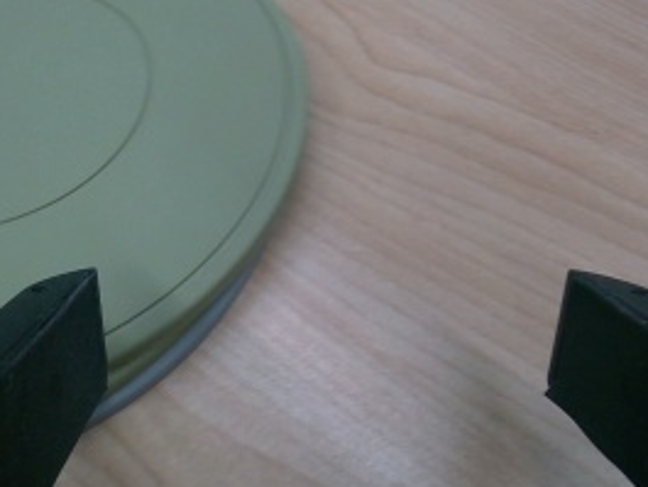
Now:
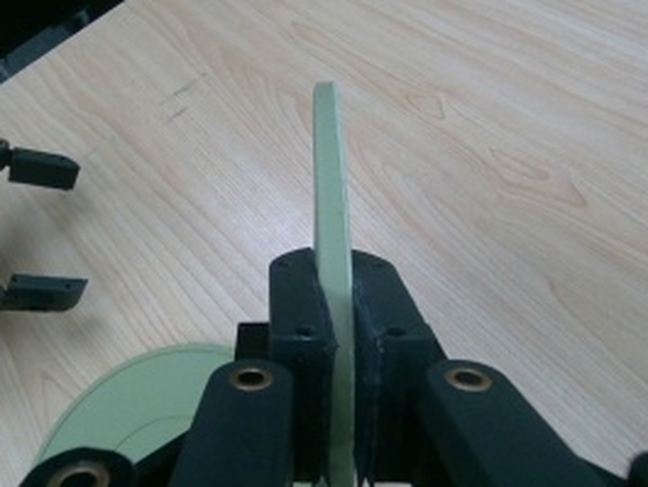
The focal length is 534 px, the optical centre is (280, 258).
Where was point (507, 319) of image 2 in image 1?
out of view
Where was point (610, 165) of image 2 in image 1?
out of view
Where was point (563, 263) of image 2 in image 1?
out of view
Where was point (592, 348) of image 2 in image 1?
out of view
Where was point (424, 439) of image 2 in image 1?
on the gripper
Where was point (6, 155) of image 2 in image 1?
out of view
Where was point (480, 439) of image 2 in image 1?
on the gripper
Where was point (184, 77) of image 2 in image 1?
out of view
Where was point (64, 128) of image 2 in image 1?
out of view
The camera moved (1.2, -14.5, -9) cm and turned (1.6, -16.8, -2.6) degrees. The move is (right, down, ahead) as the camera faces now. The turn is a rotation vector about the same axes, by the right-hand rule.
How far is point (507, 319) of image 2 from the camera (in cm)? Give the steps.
In image 1: out of view, so can't triangulate
Depth by eye ≈ 26.1 cm
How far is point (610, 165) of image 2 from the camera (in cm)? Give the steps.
In image 1: out of view, so can't triangulate
Depth by eye ≈ 29.0 cm
